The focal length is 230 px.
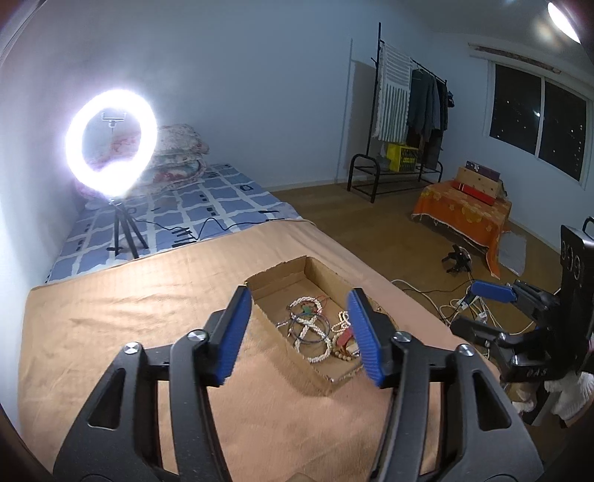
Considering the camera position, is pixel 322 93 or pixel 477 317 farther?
pixel 322 93

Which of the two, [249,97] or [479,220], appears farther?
[249,97]

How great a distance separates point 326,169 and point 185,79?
155.7 centimetres

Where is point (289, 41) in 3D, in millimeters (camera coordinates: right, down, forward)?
(-63, -1565, 1369)

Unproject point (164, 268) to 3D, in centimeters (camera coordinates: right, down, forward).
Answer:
(-34.6, 8.8, 51.9)

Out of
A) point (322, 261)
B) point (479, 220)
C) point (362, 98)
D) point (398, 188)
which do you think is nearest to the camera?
point (322, 261)

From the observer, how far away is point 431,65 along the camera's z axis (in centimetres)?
214.3

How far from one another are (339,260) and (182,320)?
42.3 cm

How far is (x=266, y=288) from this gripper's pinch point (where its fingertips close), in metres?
0.355

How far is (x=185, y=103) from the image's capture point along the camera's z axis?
124.7 cm

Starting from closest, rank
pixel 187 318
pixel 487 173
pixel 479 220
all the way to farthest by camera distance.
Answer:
pixel 187 318, pixel 479 220, pixel 487 173

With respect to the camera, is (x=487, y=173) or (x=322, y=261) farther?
(x=487, y=173)

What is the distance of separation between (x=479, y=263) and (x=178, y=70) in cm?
240.3

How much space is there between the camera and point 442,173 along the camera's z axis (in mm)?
2657

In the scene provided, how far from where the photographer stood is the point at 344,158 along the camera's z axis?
2.273 metres

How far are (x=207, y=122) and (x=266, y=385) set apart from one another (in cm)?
163.2

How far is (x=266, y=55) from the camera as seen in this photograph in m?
1.348

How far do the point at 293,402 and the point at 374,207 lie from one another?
1.751 m

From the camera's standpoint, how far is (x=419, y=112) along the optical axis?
1821 mm

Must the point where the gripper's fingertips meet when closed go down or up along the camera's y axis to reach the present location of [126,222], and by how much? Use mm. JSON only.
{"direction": "up", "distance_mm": 67}

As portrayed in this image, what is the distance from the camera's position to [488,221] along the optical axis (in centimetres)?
113.7

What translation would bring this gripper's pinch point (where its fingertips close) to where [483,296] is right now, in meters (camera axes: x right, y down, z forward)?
(0.208, 0.034, 0.055)

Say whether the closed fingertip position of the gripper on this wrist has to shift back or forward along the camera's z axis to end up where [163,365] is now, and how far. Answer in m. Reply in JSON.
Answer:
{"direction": "back", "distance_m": 0.067}

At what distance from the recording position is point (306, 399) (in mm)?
286

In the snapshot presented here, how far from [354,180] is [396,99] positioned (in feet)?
3.279

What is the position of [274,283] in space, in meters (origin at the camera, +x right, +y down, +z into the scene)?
(-0.049, 0.106, 0.483)

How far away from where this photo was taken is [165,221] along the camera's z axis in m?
0.774
